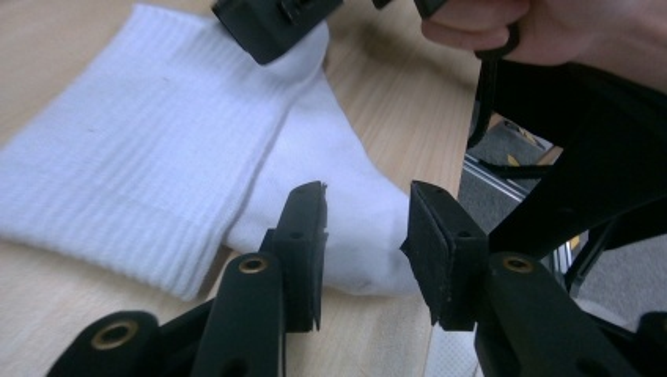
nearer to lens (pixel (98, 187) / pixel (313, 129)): pixel (98, 187)
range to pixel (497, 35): 17 centimeters
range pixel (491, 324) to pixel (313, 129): 11 centimeters
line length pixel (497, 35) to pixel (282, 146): 12 centimeters
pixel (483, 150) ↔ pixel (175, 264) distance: 139 centimeters
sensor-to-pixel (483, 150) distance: 133 centimeters
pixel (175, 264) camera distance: 10 centimeters
